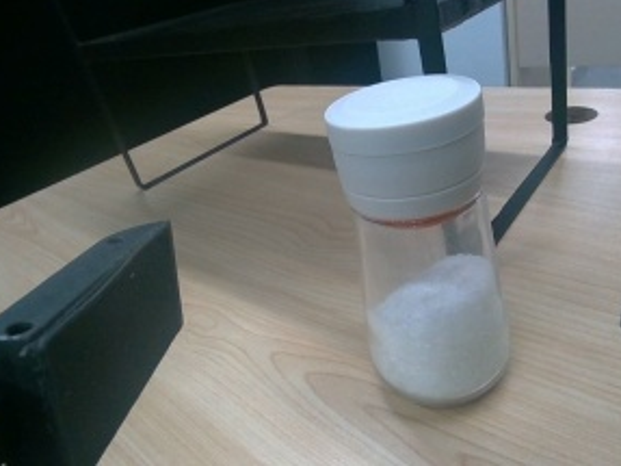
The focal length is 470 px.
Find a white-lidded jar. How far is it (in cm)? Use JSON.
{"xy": [405, 124], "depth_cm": 15.0}
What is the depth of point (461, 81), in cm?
17.3
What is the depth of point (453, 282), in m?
0.184
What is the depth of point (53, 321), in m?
0.060
